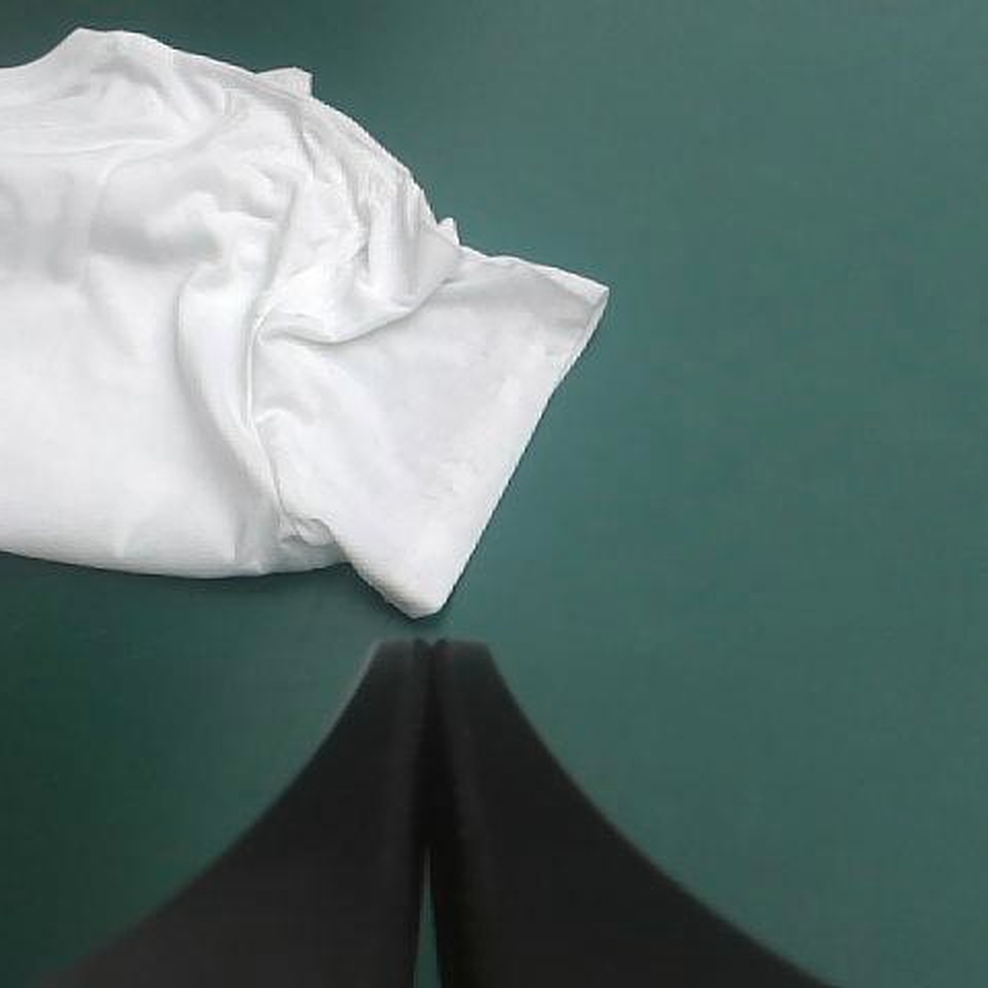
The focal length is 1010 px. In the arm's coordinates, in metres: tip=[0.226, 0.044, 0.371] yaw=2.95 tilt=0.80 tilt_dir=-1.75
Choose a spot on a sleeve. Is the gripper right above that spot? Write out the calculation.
Sleeve: pixel (439, 392)
Where the gripper would land: (420, 857)
Error right in the picture ≈ 0.006 m
Error up in the picture ≈ 0.197 m
Picture right, in the arm's axes = (cos(yaw), sin(yaw)) = (cos(2.95), sin(2.95)) = (-0.982, 0.190)
Picture up, in the arm's axes = (-sin(yaw), cos(yaw)) = (-0.190, -0.982)
Move = error right × picture right + error up × picture up = 0.006 × (-0.982, 0.190) + 0.197 × (-0.190, -0.982) = (-0.043, -0.192) m
Target = tip + move = (0.226, 0.044) + (-0.043, -0.192) = (0.183, -0.148) m
Length of the move = √((-0.043)² + (-0.192)²) = 0.197 m
Lined up (within 0.02 m)? 0.197 ≥ 0.02, so no
